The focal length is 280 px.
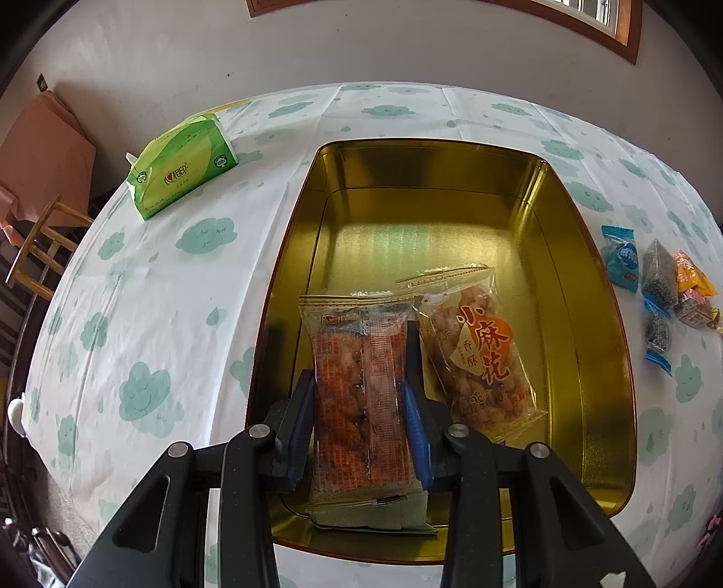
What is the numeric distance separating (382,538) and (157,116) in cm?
179.6

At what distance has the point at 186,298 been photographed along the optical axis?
0.188m

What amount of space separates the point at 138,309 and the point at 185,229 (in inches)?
3.52

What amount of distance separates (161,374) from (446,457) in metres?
0.192

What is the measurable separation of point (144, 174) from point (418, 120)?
33.1 cm

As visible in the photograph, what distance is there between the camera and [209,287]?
0.621 ft

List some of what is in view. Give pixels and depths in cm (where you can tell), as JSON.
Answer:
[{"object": "tin", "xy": [588, 317], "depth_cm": 12.4}, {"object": "clear twist packet", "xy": [362, 398]}, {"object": "tablecloth", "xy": [149, 294], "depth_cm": 19.6}]

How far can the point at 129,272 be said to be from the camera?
214mm

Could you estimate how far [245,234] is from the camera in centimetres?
21.0

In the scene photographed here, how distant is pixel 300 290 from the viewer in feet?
0.523

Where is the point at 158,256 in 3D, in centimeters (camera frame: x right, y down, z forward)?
(-19.6, -5.0, 21.6)

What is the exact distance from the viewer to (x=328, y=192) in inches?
7.87

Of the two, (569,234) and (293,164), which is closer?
(569,234)

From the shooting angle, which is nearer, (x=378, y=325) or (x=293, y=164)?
(x=378, y=325)

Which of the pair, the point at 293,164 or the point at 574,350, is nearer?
the point at 574,350

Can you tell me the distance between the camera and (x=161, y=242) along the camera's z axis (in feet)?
0.740

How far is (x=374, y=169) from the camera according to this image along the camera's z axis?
19.5 cm

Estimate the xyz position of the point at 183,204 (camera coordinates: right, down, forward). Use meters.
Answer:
(-0.195, -0.114, 0.249)
